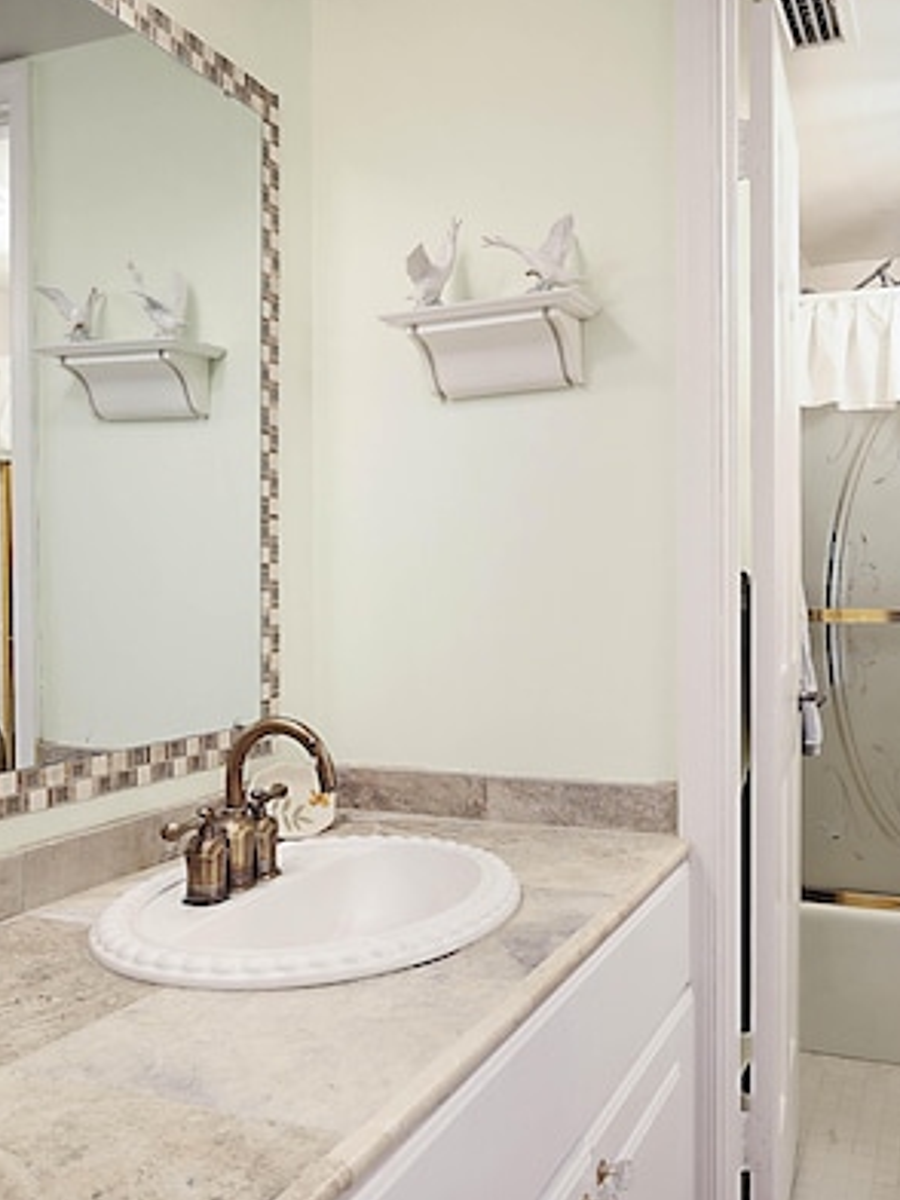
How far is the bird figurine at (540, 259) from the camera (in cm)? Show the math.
Opposite edges: (483, 244), (575, 220)
True size ~ 14.7 cm
Size in the image = sqrt((575 - 483)**2 + (244 - 220)**2) = 95 px
Focal length ~ 1030 px
Distance = focal length * true size / size in the image = 1030 * 14.7 / 95 = 159.4 cm
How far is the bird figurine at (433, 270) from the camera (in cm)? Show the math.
Opposite edges: (452, 218), (421, 306)
True size ~ 14.9 cm
Size in the image = sqrt((452 - 421)**2 + (306 - 218)**2) = 93 px
Distance = focal length * true size / size in the image = 1030 * 14.9 / 93 = 165.0 cm
